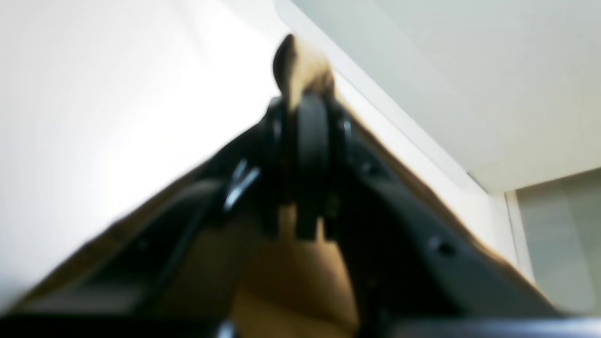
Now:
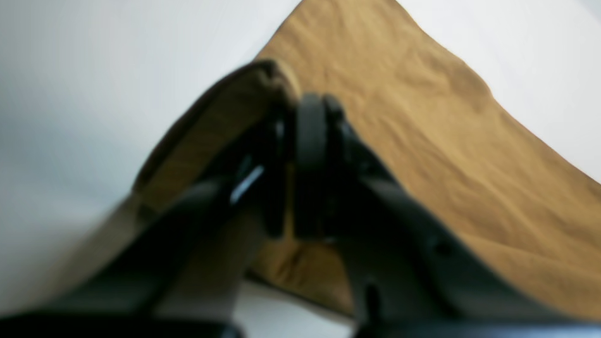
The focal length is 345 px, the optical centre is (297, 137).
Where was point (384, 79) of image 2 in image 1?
hidden
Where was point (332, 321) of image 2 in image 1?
out of view
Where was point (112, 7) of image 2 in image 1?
out of view
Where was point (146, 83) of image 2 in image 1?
out of view
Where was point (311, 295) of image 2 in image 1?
out of view
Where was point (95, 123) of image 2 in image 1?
out of view
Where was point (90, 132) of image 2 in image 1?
out of view
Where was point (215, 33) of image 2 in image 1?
out of view
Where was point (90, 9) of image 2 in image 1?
out of view
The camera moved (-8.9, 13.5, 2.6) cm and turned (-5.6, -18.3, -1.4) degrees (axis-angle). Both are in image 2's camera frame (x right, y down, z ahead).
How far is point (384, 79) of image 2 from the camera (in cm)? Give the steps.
In image 1: hidden, so can't triangulate
Estimated depth: about 29.1 cm
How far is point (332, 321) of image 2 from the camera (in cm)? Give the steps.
In image 1: out of view, so can't triangulate
Estimated depth: about 20.9 cm
